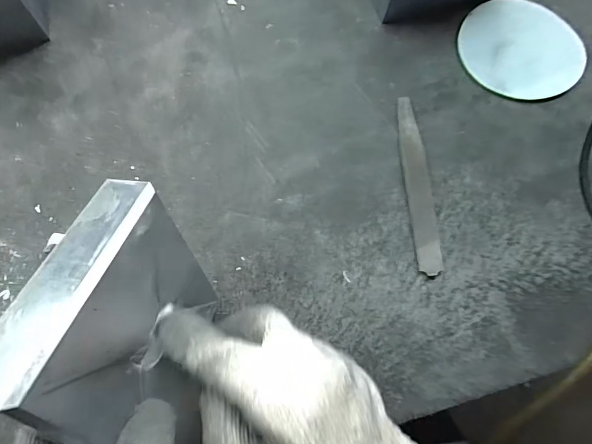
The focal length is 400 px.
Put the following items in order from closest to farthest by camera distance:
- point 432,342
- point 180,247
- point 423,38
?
point 180,247, point 432,342, point 423,38

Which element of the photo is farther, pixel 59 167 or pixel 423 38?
pixel 423 38

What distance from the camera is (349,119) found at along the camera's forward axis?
0.393 m

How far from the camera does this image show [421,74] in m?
0.411

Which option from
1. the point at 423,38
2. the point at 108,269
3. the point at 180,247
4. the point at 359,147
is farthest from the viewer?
the point at 423,38

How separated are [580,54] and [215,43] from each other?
14.22 inches

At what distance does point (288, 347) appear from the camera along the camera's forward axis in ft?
0.757

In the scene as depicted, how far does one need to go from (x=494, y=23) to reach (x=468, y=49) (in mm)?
40

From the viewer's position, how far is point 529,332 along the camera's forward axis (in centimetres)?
34.4

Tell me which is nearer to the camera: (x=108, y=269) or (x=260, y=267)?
(x=108, y=269)

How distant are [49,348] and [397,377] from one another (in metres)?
0.253

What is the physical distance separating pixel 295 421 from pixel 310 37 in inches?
14.17

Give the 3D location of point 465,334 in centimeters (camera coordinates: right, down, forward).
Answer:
(13.2, 8.9, 34.1)

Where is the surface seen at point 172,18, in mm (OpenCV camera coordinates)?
(-132, -217, 411)

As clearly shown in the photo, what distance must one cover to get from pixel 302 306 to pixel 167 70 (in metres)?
0.267

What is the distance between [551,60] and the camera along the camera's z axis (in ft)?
1.348

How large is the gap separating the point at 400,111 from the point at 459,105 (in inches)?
2.39

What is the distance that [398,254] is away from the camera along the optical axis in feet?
1.163

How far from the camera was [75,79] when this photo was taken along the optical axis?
0.382 meters

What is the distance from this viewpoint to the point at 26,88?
37.6cm

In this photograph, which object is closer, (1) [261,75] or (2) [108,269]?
(2) [108,269]

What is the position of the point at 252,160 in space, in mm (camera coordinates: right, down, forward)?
(-41, -57, 371)

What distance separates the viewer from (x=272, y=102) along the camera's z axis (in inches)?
15.34
